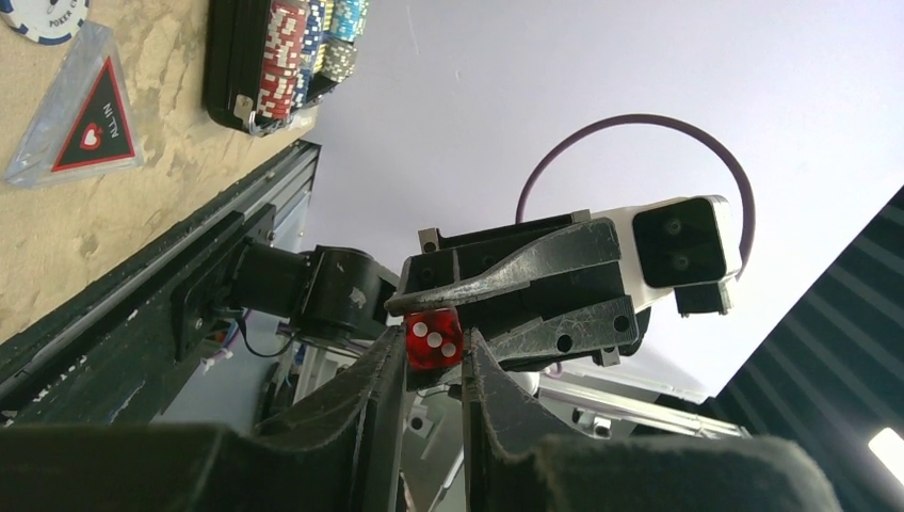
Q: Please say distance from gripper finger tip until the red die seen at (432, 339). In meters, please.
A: 0.003
